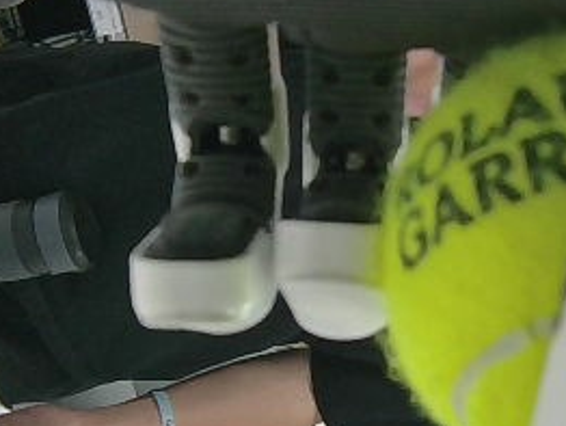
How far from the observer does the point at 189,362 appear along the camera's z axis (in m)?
1.23

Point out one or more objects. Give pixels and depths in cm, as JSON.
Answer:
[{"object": "ball", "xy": [506, 258], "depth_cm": 12.5}]

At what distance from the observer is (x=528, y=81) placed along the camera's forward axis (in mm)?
114

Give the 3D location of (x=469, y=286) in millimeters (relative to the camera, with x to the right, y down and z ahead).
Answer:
(26, 10, 139)

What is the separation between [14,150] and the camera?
116.1 cm

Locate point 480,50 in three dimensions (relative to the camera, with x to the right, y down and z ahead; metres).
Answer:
(0.024, -0.020, 0.123)

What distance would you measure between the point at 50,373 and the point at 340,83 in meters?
1.09

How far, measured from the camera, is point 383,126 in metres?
0.20

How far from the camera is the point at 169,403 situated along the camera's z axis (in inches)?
46.36

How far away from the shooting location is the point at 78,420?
111.9 cm

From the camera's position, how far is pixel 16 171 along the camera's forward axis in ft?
3.81

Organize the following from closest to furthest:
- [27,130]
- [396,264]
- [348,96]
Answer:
1. [396,264]
2. [348,96]
3. [27,130]

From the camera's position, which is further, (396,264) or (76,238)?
(76,238)

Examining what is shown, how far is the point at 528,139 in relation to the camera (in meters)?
0.11

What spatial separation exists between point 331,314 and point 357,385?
3.337 ft

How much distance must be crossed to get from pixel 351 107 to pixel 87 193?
0.98 meters

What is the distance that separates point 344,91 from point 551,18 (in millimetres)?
79

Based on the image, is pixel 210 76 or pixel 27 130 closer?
pixel 210 76
